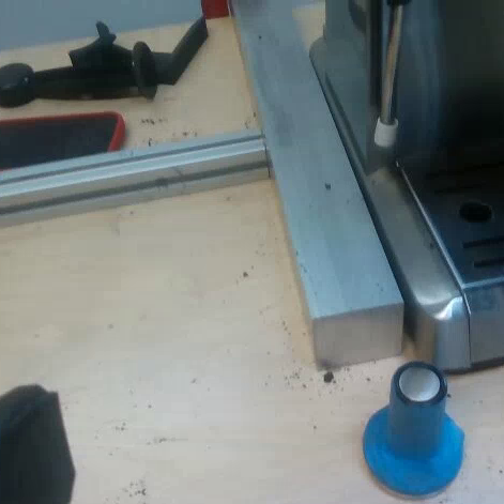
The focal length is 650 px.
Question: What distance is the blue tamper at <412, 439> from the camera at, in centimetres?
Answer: Depth: 31 centimetres.

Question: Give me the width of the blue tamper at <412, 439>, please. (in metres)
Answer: That'd be about 0.05 metres.

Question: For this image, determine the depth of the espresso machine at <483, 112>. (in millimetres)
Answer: Close to 405 millimetres.

